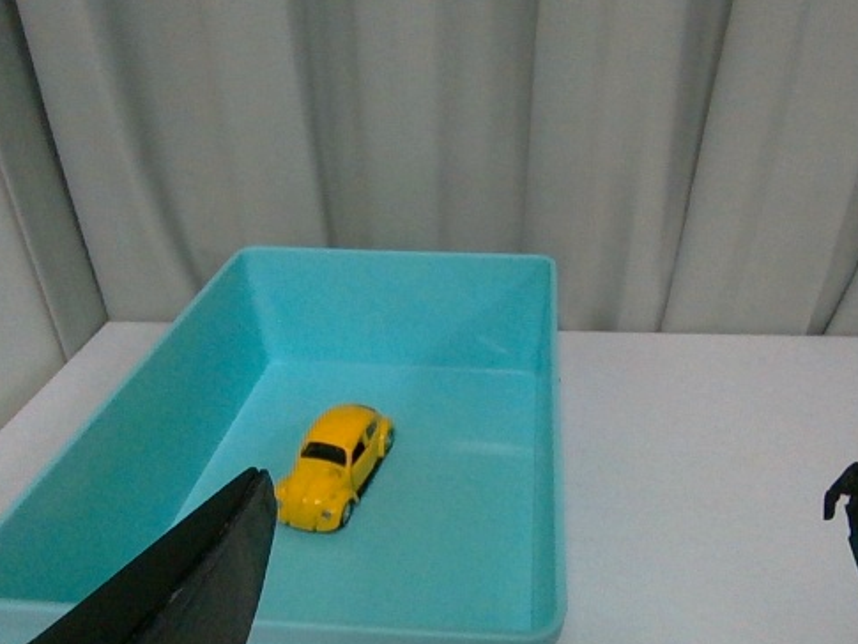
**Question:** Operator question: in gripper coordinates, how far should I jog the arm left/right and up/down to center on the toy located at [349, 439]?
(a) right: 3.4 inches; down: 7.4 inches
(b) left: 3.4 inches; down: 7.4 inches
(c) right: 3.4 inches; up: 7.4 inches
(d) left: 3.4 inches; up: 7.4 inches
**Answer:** (b)

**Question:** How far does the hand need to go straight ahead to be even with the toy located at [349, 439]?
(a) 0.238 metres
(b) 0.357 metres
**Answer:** (a)

